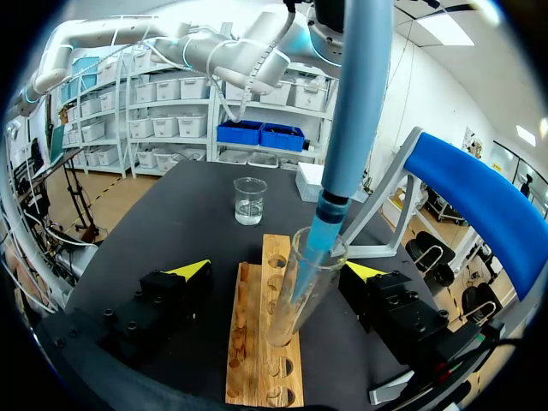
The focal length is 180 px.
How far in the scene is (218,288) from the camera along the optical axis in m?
0.238

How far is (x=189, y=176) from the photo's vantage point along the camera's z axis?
0.515m

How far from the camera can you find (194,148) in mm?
1937

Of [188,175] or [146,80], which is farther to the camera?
[146,80]

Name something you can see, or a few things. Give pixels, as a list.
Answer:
- glass test tube [294, 295]
- beaker [249, 200]
- rack [256, 343]

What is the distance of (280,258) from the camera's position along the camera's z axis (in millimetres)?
208

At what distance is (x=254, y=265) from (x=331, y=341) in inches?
6.53

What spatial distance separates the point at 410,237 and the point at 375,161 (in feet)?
4.104

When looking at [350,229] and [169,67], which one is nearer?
[350,229]

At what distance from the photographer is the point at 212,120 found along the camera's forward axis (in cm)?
156.5

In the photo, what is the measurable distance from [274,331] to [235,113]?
2276 mm

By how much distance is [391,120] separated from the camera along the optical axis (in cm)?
204.4

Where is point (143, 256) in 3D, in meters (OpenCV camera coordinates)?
(-0.240, 0.100, 0.245)

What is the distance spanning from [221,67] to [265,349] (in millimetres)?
385

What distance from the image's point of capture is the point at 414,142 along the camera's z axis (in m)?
0.205

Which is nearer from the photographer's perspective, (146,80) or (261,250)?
(261,250)

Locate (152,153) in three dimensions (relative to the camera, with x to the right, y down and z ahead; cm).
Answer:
(-150.0, -55.8, 174.0)

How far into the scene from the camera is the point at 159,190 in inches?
16.60
